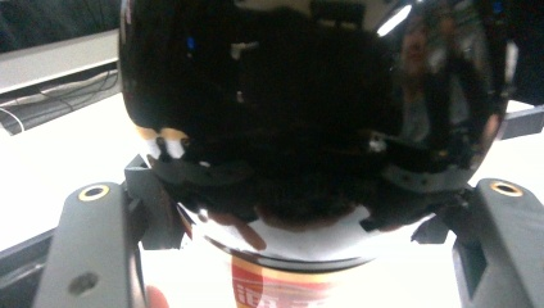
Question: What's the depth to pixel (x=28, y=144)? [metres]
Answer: 0.28 m

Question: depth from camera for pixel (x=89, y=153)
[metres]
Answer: 0.32 m

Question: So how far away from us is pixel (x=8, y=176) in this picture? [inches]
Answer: 9 in

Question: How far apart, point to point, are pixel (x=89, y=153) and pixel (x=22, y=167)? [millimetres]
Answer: 68 mm

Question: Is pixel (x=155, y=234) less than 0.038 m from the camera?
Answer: no

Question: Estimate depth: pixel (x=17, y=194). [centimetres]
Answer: 22 cm

